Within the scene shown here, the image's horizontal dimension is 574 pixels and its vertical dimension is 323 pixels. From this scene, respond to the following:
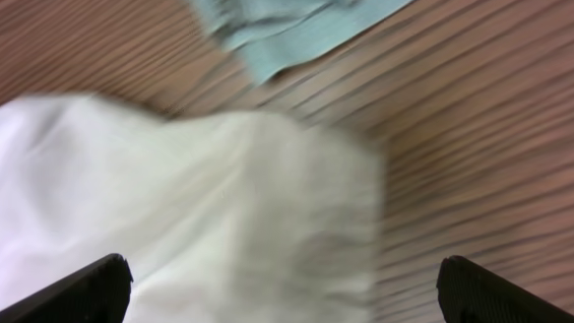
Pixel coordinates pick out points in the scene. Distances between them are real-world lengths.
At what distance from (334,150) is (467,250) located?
0.285 ft

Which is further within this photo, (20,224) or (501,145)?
(20,224)

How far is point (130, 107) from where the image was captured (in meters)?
0.195

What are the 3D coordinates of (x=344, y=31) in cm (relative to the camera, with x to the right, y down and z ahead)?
(2.8, -6.3, 16.0)

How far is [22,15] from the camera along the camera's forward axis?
0.198 metres

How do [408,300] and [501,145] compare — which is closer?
[501,145]

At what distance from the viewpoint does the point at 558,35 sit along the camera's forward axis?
0.495 feet

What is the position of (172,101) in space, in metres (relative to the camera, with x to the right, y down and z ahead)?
(-0.067, -0.035, 0.189)

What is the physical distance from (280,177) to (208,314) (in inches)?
3.98

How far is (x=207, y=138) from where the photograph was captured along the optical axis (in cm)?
18.9

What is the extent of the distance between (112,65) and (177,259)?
4.89 inches

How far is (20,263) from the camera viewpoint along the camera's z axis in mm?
229

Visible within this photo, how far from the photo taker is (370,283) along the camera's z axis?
0.611 ft

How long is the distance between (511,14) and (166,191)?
0.205 m

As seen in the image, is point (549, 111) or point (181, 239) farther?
point (181, 239)

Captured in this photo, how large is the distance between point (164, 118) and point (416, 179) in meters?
0.145

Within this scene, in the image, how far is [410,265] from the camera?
18.0 cm

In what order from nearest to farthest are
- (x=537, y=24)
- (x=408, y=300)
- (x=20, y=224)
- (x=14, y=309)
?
(x=14, y=309)
(x=537, y=24)
(x=408, y=300)
(x=20, y=224)

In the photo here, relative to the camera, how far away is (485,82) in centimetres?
15.9

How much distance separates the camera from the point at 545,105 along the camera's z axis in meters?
0.156

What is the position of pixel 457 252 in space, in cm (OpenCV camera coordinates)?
(9.0, 4.8, 17.5)

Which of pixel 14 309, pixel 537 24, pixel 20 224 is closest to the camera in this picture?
pixel 14 309

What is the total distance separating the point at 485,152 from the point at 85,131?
0.228 m
